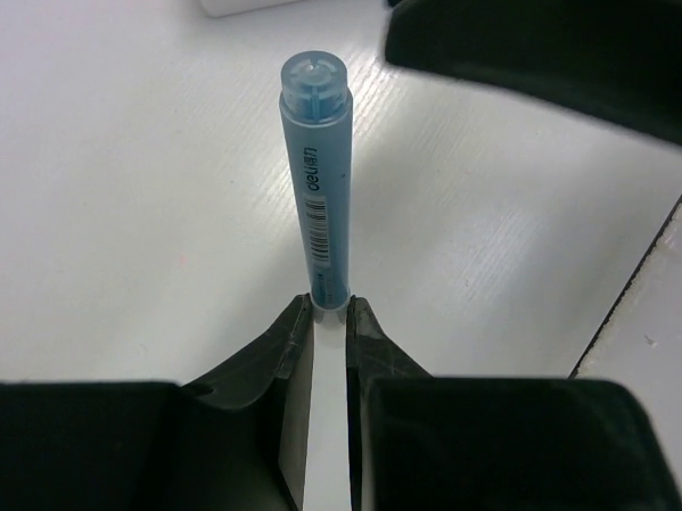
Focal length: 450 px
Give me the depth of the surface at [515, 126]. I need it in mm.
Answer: around 372 millimetres
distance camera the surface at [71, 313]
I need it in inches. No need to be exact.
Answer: around 13 inches
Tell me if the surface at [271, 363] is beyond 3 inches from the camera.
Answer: yes
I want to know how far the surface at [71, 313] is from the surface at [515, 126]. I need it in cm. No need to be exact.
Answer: around 38 centimetres
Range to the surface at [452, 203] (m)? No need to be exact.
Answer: around 0.37 metres
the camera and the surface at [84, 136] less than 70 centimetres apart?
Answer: yes
